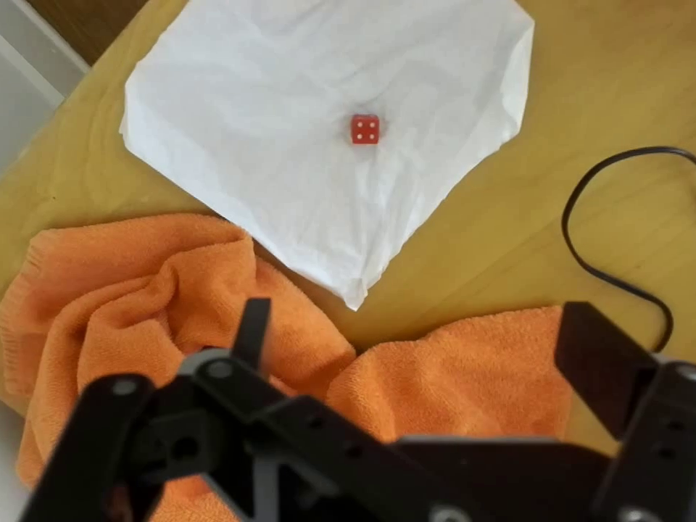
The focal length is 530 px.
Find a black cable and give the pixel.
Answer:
[567, 214]

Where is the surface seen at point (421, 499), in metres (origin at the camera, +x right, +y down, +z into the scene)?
(0.010, 0.032, 0.073)

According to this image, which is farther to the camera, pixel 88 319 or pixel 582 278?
pixel 582 278

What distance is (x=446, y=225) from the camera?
357mm

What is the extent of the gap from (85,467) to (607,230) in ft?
1.16

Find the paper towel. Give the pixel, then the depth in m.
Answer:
[251,109], 0.318 m

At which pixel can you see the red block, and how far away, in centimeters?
(365, 130), 31.8 centimeters

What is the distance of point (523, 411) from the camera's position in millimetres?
387

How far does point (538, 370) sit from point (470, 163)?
15.5 cm

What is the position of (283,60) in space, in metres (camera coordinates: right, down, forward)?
(-0.038, -0.117, 0.308)

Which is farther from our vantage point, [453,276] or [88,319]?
[453,276]

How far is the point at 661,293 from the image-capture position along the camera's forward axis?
0.38m

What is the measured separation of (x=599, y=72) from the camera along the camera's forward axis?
321 mm

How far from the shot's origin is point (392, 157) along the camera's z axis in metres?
0.33

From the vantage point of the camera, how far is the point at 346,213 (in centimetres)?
34.5

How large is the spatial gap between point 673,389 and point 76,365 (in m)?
0.32

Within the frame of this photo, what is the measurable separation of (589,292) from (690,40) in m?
0.16

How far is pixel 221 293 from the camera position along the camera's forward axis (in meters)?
0.32

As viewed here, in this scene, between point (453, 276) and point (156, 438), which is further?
point (453, 276)

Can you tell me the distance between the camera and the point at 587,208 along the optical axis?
0.35m
